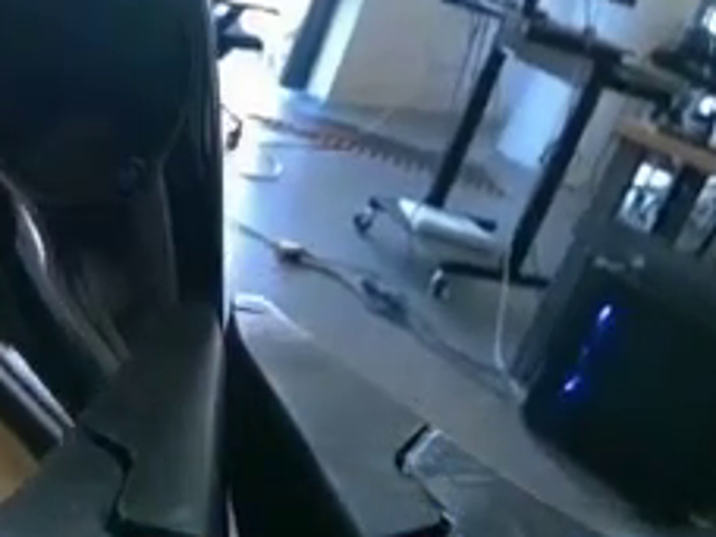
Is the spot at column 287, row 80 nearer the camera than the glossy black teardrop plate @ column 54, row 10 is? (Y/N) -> N
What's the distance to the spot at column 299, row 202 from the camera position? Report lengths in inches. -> I'd estimate 154.5 inches.
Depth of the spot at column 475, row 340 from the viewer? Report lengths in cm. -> Maybe 334.8 centimetres.
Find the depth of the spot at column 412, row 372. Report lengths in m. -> Roughly 2.974 metres from the viewpoint.
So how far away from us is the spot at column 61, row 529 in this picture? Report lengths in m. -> Somewhere near 0.061 metres.
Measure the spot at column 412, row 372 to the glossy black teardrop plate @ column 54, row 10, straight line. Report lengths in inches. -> Around 113.0 inches.
